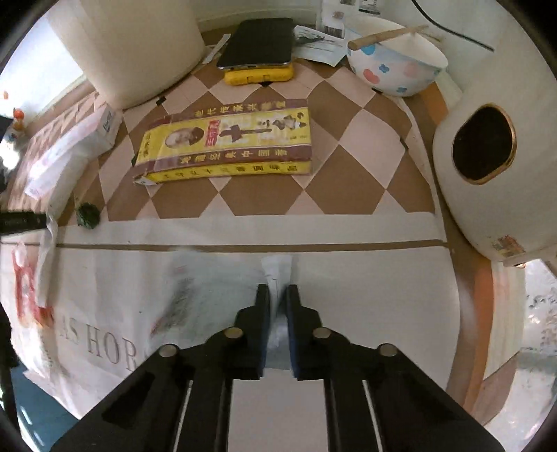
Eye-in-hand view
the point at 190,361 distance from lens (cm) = 6
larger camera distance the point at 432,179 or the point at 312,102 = point at 312,102
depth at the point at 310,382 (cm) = 11
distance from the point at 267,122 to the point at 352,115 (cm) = 8
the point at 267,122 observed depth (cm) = 14
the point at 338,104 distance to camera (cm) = 16
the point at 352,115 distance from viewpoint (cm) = 16
